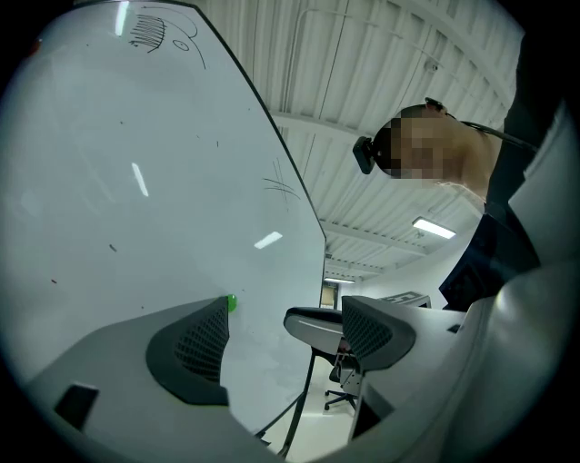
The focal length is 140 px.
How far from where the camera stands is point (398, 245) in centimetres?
261.7

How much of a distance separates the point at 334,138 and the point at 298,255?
131.6 cm

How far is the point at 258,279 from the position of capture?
0.265 metres

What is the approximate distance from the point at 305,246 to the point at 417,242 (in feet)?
11.775

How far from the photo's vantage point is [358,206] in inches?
83.29

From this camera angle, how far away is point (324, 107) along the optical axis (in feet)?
3.479

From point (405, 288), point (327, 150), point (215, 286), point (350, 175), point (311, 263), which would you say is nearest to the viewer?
point (215, 286)

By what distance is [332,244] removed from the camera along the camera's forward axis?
3.209 m

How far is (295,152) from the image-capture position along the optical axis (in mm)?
1537

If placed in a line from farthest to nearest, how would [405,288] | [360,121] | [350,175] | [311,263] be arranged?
[405,288]
[350,175]
[360,121]
[311,263]

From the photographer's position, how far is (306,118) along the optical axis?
1.141m

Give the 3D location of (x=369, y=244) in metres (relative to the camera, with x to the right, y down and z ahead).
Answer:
(1.821, 0.304, 2.878)

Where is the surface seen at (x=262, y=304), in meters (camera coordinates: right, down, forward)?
(-0.058, 0.154, 0.266)

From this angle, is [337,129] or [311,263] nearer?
[311,263]

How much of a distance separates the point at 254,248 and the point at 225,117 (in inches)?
10.28

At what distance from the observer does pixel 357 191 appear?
185.2cm

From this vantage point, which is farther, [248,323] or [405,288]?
[405,288]

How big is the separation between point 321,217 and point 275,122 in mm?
1806

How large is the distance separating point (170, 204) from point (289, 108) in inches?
62.07

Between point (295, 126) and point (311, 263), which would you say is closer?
point (311, 263)

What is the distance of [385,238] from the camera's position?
264.7cm

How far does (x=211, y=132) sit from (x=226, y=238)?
0.176 meters

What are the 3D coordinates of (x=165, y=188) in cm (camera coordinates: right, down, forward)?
(-14.4, -5.0, 12.2)
